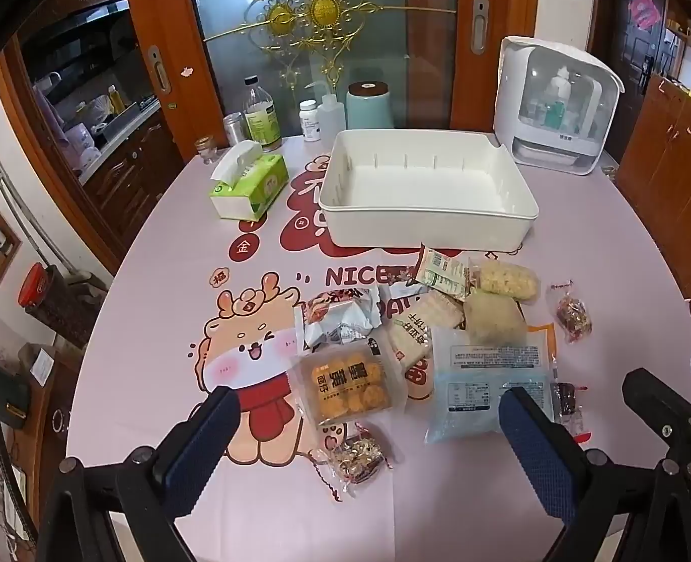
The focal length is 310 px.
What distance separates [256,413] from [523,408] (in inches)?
12.74

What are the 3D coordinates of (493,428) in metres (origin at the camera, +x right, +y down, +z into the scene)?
(0.151, 0.151, 0.265)

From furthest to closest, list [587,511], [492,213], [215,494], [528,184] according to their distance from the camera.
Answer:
[528,184] > [492,213] > [215,494] > [587,511]

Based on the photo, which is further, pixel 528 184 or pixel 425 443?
pixel 528 184

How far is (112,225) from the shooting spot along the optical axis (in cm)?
116.7

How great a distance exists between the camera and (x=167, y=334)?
41.8cm

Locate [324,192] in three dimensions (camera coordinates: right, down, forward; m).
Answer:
(-0.031, -0.130, 0.441)

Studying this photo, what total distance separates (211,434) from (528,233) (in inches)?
21.19

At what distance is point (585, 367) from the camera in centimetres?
31.1

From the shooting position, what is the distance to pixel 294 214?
1.782 feet

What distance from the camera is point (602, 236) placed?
1.465 ft

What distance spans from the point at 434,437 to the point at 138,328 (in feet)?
1.553

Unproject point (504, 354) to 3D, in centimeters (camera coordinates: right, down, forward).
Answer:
(17.2, 7.9, 29.9)

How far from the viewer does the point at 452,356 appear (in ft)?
1.027

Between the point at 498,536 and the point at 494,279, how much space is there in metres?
0.316

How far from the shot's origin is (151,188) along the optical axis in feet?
4.791

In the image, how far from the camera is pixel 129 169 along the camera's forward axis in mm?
1279

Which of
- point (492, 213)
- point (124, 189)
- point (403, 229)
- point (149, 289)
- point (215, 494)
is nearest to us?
point (215, 494)

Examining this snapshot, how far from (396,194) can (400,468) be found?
0.446m

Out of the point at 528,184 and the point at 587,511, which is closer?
the point at 587,511

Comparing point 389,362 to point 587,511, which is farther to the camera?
point 389,362

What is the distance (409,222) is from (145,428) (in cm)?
47.0

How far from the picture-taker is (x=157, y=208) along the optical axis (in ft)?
2.104
